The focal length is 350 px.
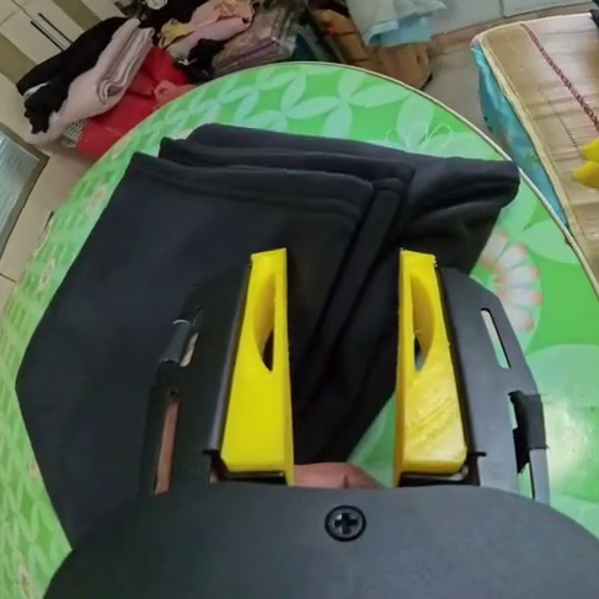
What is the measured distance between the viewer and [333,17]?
107.0 centimetres

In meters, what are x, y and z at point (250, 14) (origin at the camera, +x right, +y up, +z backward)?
(-0.220, 1.102, -1.063)

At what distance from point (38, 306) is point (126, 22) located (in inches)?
42.46

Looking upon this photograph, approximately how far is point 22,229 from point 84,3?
1121 millimetres

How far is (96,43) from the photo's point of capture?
33.05 inches

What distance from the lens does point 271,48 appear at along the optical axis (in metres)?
1.053

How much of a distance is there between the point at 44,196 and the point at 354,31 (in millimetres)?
1332

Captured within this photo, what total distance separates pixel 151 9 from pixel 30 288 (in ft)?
4.005

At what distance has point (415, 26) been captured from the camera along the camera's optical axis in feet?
3.274

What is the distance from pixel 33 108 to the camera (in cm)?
84.4

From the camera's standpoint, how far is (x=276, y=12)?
1049 mm

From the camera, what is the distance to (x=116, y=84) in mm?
884

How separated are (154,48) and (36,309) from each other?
1.150 m

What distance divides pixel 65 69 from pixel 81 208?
58.5cm

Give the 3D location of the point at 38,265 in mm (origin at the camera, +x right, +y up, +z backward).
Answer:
(-618, 63, -693)

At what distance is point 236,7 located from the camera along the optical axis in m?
1.041

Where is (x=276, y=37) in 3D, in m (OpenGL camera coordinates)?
(-0.103, 0.935, -1.027)

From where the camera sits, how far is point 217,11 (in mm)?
1050
